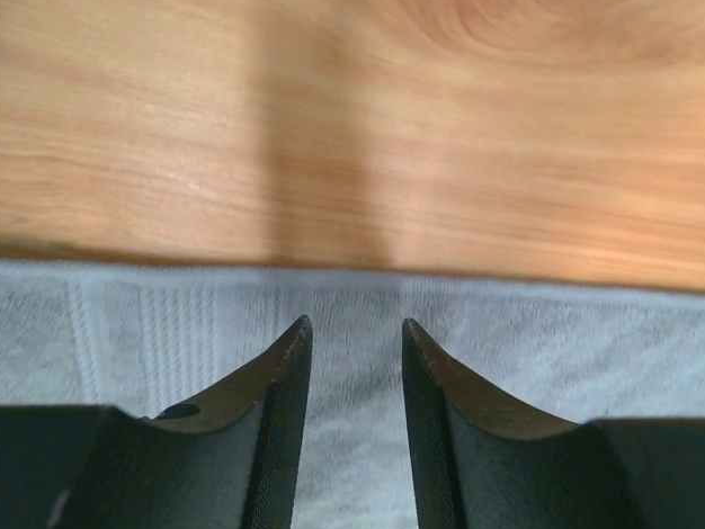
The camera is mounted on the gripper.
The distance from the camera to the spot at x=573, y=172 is 5.6 in.
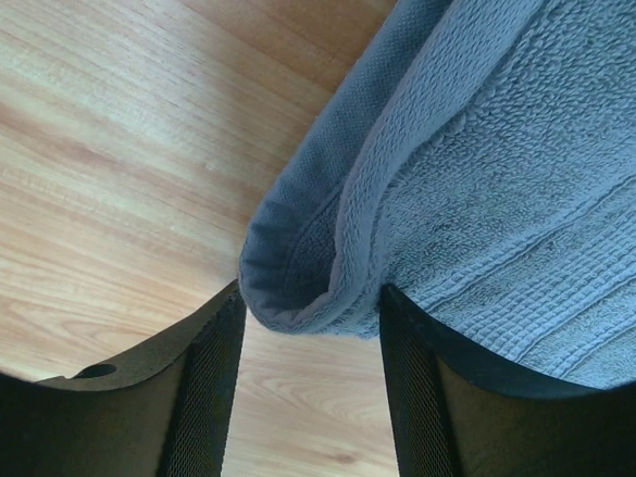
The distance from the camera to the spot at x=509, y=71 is 3.7 in.
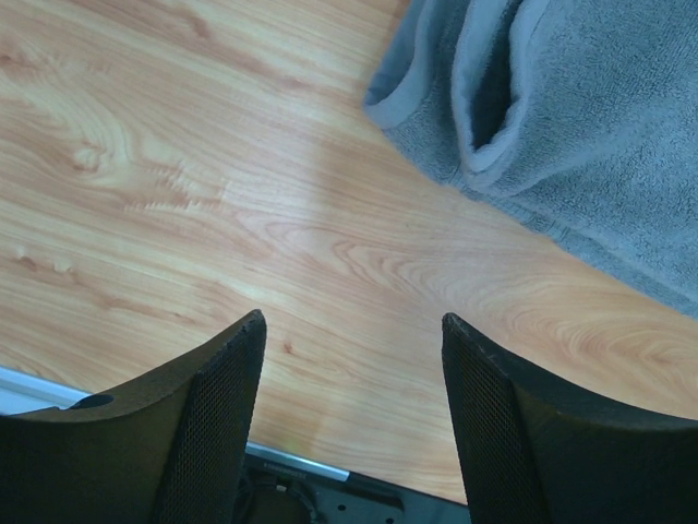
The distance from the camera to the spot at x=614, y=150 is 9.1 in.
